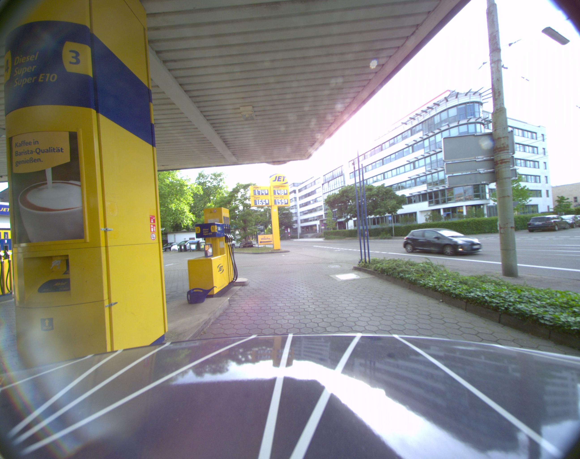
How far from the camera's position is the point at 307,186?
76.6m

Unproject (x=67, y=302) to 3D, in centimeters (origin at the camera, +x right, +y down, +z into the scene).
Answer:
(-193, 61, 176)

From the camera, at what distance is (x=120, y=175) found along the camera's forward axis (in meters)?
2.27

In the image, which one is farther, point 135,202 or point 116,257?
point 135,202

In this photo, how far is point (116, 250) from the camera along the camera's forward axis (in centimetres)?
213

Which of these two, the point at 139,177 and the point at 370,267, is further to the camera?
the point at 370,267

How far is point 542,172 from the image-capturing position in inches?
1760

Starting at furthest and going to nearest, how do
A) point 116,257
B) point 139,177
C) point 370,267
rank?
point 370,267, point 139,177, point 116,257

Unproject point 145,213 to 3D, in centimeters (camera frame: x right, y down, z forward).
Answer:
(-185, -23, 258)

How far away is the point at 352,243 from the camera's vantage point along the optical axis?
88.3 feet

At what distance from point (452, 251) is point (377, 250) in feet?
17.9

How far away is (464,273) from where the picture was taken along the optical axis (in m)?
7.44

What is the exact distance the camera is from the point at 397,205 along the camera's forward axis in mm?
28374

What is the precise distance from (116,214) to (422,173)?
4304cm

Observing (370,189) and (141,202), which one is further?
(370,189)

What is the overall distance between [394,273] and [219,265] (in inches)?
194

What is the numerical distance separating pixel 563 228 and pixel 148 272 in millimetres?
36256

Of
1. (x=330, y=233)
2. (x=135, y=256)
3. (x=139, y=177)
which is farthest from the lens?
(x=330, y=233)

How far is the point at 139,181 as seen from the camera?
2.53 meters

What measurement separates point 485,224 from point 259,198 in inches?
1021

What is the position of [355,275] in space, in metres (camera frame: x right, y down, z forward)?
(2.47, 1.67, 7.83)

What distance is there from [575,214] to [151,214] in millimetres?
56358

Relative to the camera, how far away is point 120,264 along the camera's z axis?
217 centimetres
